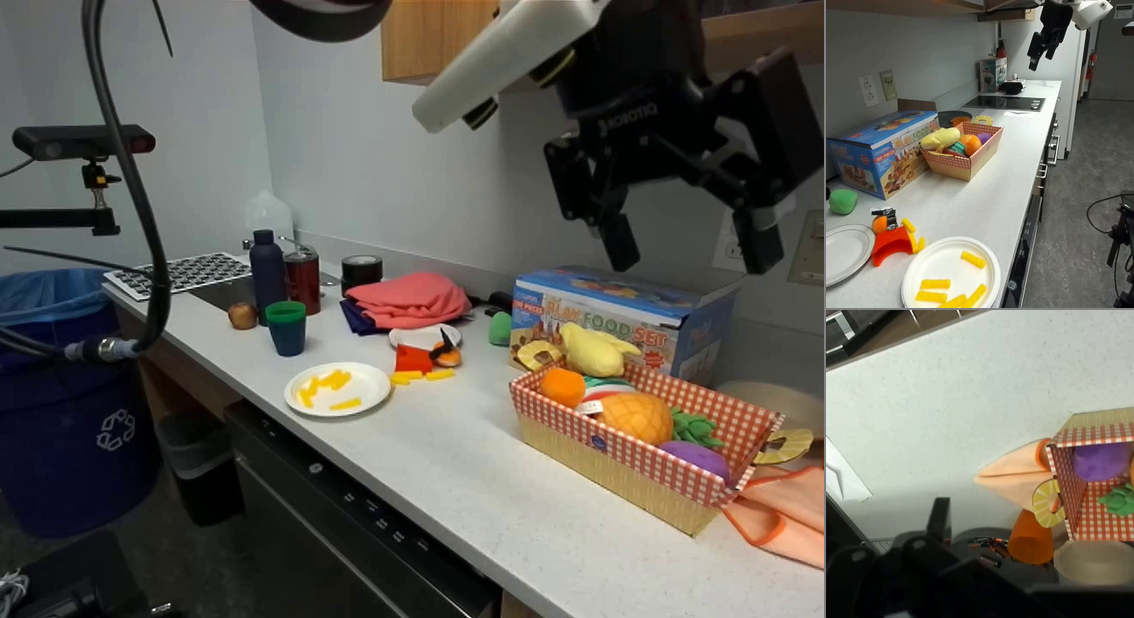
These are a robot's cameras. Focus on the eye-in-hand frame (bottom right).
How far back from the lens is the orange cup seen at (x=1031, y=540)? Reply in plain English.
Depth: 0.586m.
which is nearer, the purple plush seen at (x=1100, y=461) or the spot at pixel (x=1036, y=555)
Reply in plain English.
The purple plush seen at (x=1100, y=461), I think.
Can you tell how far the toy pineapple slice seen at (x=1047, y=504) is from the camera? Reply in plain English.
That's 0.466m.
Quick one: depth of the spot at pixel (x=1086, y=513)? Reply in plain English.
Close to 0.527m.
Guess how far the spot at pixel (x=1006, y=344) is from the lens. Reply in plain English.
Around 0.456m.
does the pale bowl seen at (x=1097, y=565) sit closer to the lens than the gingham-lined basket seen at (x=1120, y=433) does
No
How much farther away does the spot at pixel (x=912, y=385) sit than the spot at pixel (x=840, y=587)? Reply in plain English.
That's about 0.439m.
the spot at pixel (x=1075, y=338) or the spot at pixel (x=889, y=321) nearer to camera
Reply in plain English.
The spot at pixel (x=1075, y=338) is in front.
